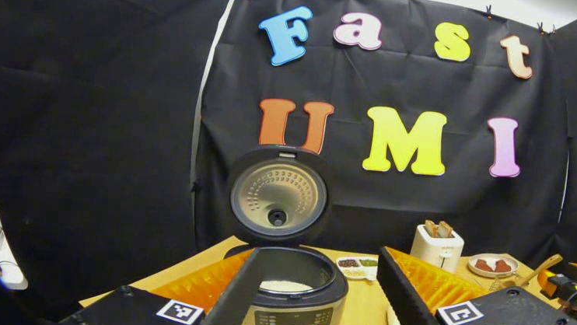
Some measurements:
**Pick the nearer of pixel x=476, y=205 and the cooker seen at x=293, y=301. Tell me briefly.**
the cooker seen at x=293, y=301

**Work out how far pixel x=461, y=120 is from the camera's viewpoint. A rough figure will do. Answer in a sentence.**
It's 31 in away.

**Let me know the depth of pixel x=444, y=107. A rough figure will do. Tell me briefly.**
Maybe 32 in.

**Checking: how far is pixel x=537, y=184 from my camera right now? A rough figure will do. Answer in a sentence.**
I'd say 24 in.

